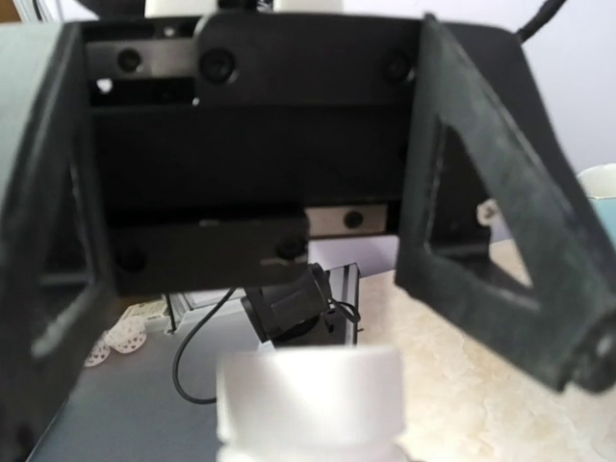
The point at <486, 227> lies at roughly 11.0 centimeters from the camera.
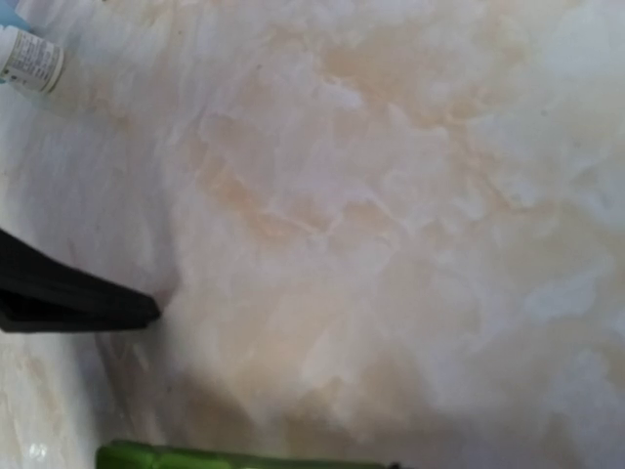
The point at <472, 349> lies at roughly 9.7 centimeters from the camera.
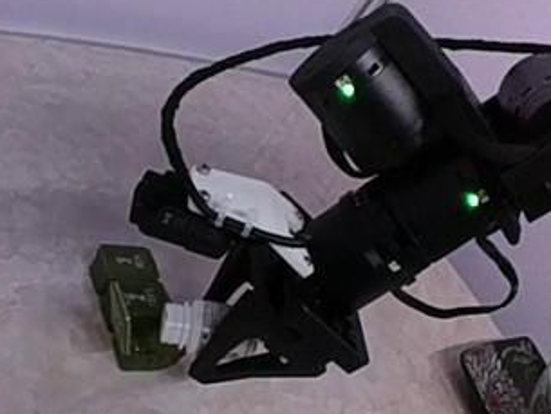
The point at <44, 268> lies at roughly 39.7 centimeters from the camera.
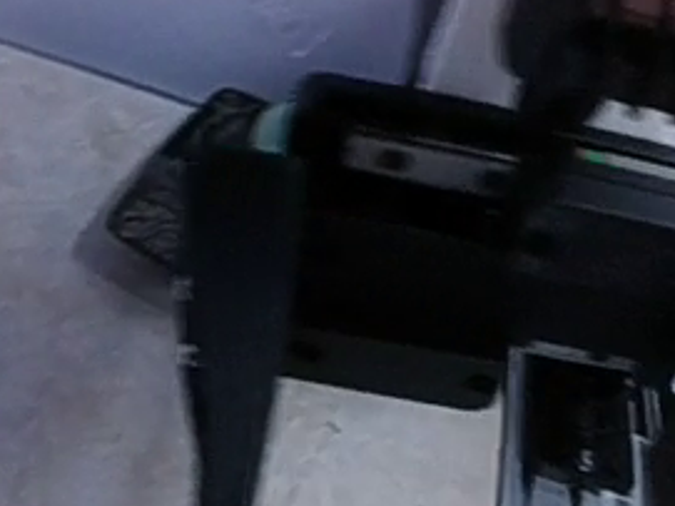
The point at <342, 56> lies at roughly 68.7 centimeters from the camera.
